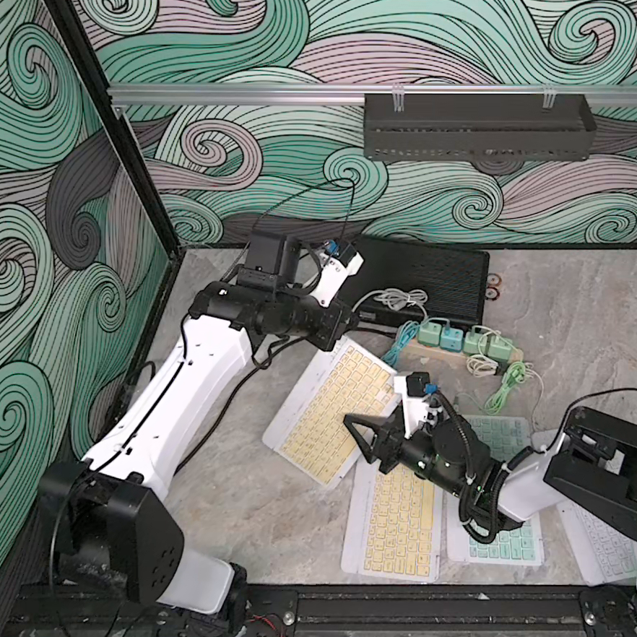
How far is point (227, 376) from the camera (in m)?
0.54
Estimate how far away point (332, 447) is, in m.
0.85
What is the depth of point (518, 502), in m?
0.63
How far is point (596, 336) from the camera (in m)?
1.08
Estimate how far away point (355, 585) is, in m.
0.79
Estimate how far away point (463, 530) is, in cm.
70.6
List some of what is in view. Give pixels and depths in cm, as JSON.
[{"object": "black base rail", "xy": [81, 610], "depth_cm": 76.2}]
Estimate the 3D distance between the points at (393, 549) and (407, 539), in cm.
2.6
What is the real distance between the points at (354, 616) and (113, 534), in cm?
47.9
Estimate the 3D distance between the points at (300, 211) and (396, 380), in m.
0.59
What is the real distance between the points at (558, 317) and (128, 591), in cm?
90.2
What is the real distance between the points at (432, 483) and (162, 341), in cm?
64.6
